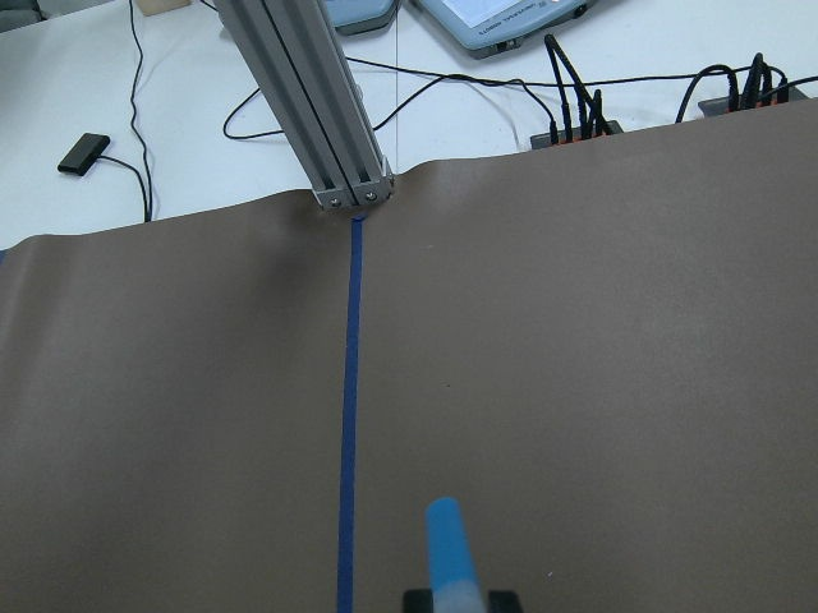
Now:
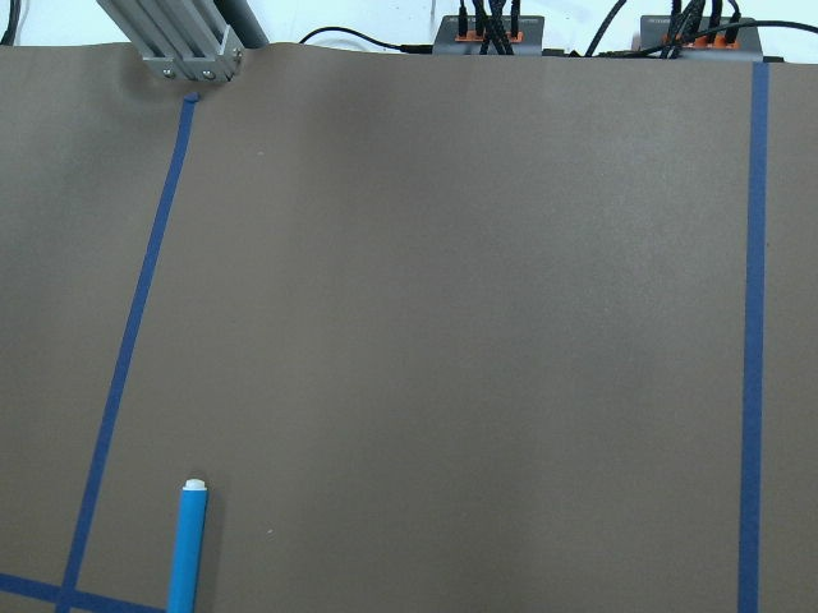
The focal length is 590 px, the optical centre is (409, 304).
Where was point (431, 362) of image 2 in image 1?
[654, 375]
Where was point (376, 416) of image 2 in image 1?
[620, 435]
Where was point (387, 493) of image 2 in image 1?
[660, 504]
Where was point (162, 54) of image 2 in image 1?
[333, 185]
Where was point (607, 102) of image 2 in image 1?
[722, 144]
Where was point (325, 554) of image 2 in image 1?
[618, 580]
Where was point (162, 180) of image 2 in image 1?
[347, 286]
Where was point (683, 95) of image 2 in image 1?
[783, 126]
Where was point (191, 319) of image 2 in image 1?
[407, 392]
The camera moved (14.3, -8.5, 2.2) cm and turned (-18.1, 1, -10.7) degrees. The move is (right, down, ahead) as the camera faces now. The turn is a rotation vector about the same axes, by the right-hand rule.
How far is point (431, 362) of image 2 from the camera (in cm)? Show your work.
Match in image 1: (654, 375)
Lens distortion: small
Without the rotation = (654, 375) rotated by (18.1, -1, 10.7) degrees = (642, 232)
Parallax in x = 642 − 431 = 211 px
Pixels from centre = 642 − 409 = 233 px
Depth = (focal length × move right − pixels from centre × move ahead) ÷ parallax = (590 × 14.3 − 233 × 2.2) ÷ 211 = (8437 − 512.6) ÷ 211 = 7924.4 ÷ 211 = 37.6 cm
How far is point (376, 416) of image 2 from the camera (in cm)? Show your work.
Match in image 1: (620, 435)
Lens distortion: small
Without the rotation = (620, 435) rotated by (18.1, -1, 10.7) degrees = (593, 282)
Parallax in x = 593 − 376 = 217 px
Pixels from centre = 593 − 409 = 184 px
Depth = (focal length × move right − pixels from centre × move ahead) ÷ parallax = (590 × 14.3 − 184 × 2.2) ÷ 217 = (8437 − 404.8) ÷ 217 = 8032.2 ÷ 217 = 37.0 cm
